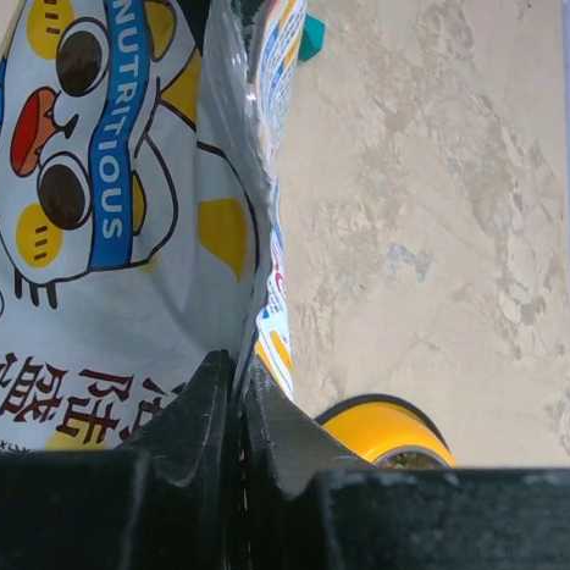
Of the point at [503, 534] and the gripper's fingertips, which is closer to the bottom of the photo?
The point at [503, 534] is nearer the bottom of the photo than the gripper's fingertips.

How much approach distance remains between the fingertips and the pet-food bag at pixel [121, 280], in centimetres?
About 3.7 centimetres.

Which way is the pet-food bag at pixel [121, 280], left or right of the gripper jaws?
Pretty sure it's left.

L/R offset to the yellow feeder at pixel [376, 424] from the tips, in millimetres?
About 118 millimetres right, I think.

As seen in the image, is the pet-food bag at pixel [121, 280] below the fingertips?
Nope.

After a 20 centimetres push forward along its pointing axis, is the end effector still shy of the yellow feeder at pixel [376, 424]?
nope

